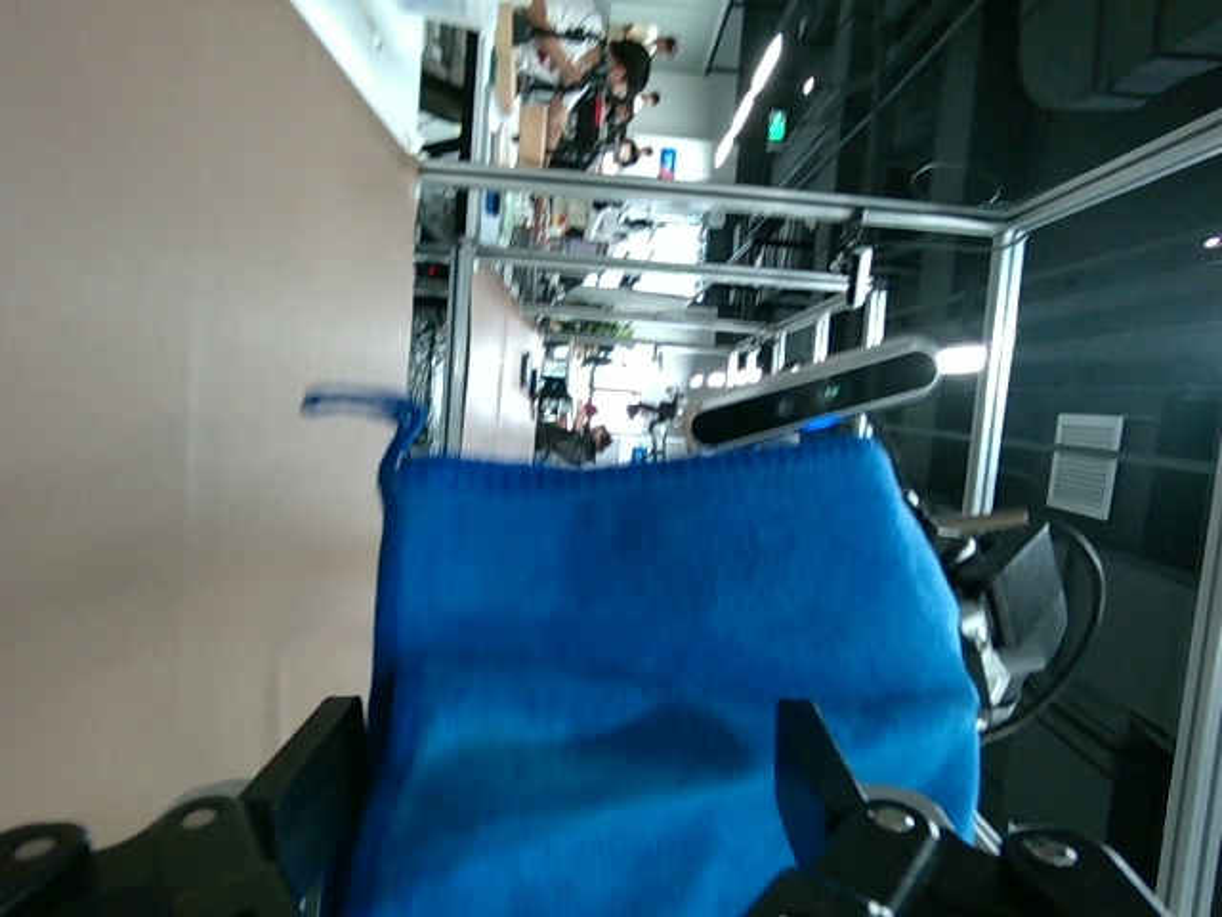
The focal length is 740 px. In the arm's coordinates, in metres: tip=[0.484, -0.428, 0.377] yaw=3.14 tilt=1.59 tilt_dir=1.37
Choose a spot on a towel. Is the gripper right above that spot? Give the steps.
Towel: pixel (650, 669)
Going straight down, the gripper lands at: (570, 746)
Error right in the picture ≈ 0.017 m
Error up in the picture ≈ -0.005 m (as if seen from straight overhead; perspective puts the point's pixel above the landing spot)
Picture right, in the arm's axes = (cos(yaw), sin(yaw)) = (cos(3.14), sin(3.14)) = (-1.000, 0.002)
Picture up, in the arm's axes = (-sin(yaw), cos(yaw)) = (-0.002, -1.000)
Move = error right × picture right + error up × picture up = 0.017 × (-1.000, 0.002) + (-0.005) × (-0.002, -1.000) = (-0.017, 0.005) m
Goal = tip + move = (0.484, -0.428) + (-0.017, 0.005) = (0.467, -0.423) m
Distance to move = √((-0.017)² + 0.005²) = 0.018 m
Lined up (within 0.02 m)? 0.018 < 0.02, so yes
